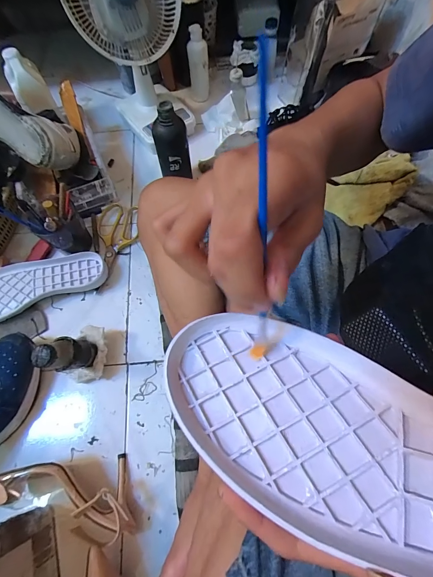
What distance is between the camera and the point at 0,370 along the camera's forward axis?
1.423ft

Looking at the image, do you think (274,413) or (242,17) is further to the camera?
(242,17)

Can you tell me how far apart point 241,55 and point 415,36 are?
14.72 inches

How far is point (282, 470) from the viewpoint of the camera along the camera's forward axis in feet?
0.52

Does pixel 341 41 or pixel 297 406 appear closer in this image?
pixel 297 406

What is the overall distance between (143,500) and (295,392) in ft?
1.27

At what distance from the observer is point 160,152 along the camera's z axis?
1.775 feet

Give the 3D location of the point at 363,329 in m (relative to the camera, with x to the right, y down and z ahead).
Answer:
(0.157, 0.044, 0.311)

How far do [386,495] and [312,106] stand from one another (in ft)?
2.55

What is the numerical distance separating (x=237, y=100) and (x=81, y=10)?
0.34 metres

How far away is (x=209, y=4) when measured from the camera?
782mm

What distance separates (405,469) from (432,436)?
2.5 cm

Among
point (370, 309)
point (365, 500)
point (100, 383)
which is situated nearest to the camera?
point (365, 500)

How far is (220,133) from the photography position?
0.70 m

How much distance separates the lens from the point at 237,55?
69.1 cm

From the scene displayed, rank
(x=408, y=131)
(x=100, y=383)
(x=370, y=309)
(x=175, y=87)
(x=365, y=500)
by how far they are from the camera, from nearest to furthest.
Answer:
(x=365, y=500), (x=408, y=131), (x=370, y=309), (x=100, y=383), (x=175, y=87)

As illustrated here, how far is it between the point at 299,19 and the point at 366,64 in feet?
0.61

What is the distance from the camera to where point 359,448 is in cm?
16.1

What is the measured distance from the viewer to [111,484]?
0.42 m

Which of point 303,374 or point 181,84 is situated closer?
point 303,374

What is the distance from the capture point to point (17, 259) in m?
0.58

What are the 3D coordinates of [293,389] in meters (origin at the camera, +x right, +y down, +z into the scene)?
(0.047, 0.063, 0.179)

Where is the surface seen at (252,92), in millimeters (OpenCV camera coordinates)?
(100, -556, 787)
